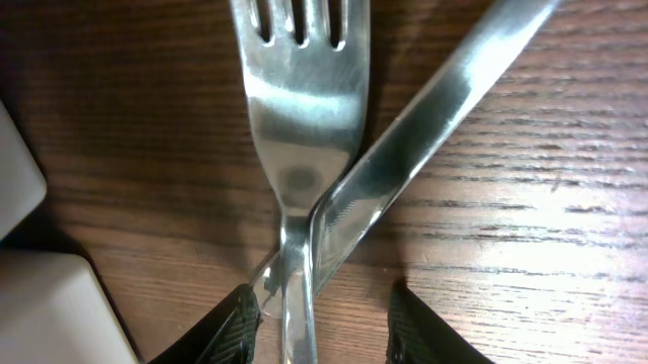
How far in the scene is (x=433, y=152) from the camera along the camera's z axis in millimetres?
69

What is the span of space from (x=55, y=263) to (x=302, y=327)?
0.290 ft

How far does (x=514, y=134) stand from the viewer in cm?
6.4

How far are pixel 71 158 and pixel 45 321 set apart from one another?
0.05 meters

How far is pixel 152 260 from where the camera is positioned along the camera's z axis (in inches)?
4.36

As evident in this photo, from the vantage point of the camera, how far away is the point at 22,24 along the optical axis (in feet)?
0.26

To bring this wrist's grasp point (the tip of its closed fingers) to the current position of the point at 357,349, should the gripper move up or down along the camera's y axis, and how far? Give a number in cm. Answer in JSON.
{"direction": "down", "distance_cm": 2.1}

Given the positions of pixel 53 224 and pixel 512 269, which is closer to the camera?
pixel 512 269

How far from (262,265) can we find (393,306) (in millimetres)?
40

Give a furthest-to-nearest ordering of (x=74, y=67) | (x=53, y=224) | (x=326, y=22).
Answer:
(x=53, y=224), (x=74, y=67), (x=326, y=22)

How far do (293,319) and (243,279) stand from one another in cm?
2.0

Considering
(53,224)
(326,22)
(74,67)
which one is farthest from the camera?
(53,224)

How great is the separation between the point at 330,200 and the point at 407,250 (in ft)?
0.08

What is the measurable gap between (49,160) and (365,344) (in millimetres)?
114

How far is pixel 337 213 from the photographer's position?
0.08 meters

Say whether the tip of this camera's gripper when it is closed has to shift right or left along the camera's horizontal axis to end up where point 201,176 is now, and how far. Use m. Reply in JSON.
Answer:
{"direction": "left", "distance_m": 0.032}

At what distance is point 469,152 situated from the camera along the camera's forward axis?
6.8cm

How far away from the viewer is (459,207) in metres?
0.07

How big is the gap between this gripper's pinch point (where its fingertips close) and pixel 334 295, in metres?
0.006

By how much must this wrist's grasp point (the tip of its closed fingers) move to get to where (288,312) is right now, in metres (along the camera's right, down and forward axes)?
(-0.010, 0.005, 0.003)

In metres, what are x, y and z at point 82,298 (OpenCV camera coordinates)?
(-0.085, 0.042, 0.115)

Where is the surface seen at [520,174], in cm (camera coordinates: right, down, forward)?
(4.1, -0.1, 6.8)

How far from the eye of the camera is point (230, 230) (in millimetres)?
96

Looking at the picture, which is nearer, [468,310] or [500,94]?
[500,94]

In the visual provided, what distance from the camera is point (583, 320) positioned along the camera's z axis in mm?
82

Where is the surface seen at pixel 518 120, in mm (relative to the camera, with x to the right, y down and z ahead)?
(38, -12, 63)
